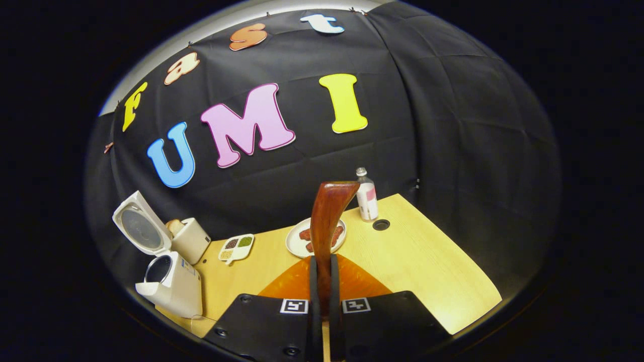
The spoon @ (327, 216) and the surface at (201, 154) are 28.7 inches apart.
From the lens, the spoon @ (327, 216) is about 4.2 inches away.
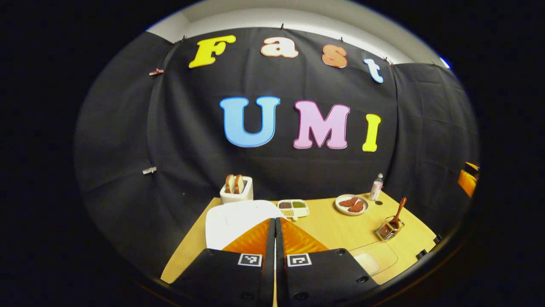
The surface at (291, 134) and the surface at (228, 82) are 18.7 inches apart.
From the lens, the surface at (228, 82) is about 24.0 inches away.
